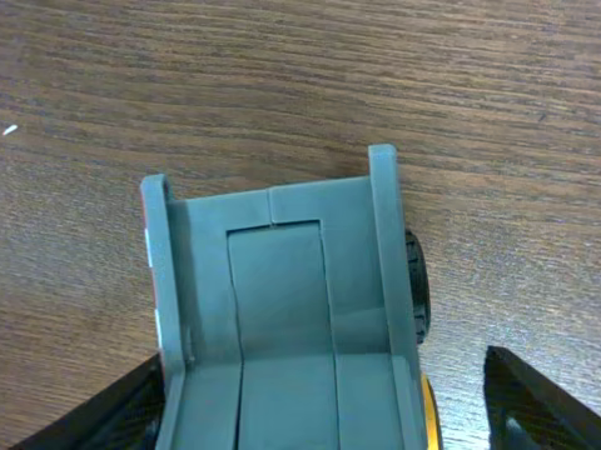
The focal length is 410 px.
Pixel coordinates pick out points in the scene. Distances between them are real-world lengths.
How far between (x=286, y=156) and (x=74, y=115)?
0.257 feet

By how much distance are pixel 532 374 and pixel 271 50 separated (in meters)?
0.122

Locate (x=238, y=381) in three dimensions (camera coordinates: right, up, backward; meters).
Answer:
(-0.011, -0.029, -0.075)

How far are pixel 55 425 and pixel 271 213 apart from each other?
0.048 m

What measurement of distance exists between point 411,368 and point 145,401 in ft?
0.166

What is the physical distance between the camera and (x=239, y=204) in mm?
78

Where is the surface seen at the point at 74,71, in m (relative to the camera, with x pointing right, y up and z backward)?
(-0.081, 0.055, -0.149)

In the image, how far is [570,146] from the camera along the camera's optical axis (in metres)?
0.127

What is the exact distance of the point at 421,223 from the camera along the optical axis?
133mm

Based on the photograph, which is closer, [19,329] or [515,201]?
[515,201]

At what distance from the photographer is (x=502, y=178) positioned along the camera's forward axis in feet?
0.425

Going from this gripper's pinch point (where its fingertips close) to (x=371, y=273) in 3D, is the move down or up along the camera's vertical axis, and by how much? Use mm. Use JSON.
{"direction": "up", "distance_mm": 26}

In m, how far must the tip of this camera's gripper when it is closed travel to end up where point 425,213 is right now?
0.065

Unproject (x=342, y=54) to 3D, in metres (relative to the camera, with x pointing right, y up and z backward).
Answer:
(0.014, 0.058, -0.136)

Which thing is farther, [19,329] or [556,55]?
[19,329]

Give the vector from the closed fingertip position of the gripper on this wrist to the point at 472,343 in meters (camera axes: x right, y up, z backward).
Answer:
(0.052, -0.005, -0.037)

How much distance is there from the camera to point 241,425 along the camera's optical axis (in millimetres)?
71

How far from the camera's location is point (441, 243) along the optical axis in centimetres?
13.3

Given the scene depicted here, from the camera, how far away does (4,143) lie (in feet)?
0.501

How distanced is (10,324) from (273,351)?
0.417 ft

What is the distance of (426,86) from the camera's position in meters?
0.132

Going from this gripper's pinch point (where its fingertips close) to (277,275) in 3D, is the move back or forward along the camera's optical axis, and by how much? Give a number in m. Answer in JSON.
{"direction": "back", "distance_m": 0.018}

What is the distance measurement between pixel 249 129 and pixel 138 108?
41 mm

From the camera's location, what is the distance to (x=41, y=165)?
0.495ft
